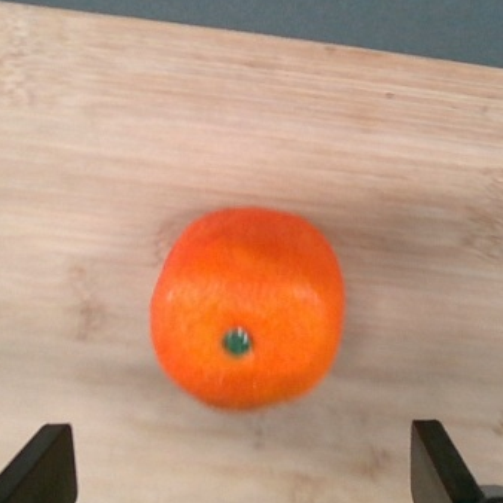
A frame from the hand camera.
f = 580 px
Would a small pan to the left move the cutting board at <426, 176> closer to the edge of the picture?
A. no
B. yes
B
After a quarter turn to the left, which edge would the cutting board at <426, 176> be closer to, the bottom or top?
A. bottom
B. top
B
